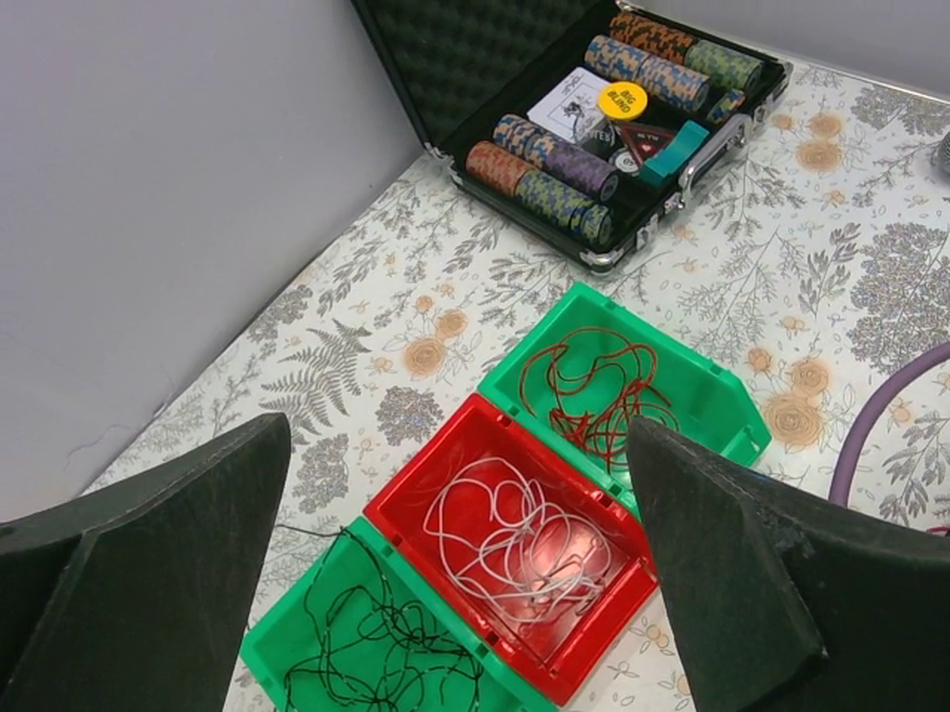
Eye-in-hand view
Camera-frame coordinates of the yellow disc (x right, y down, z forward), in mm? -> (163, -267, 598)
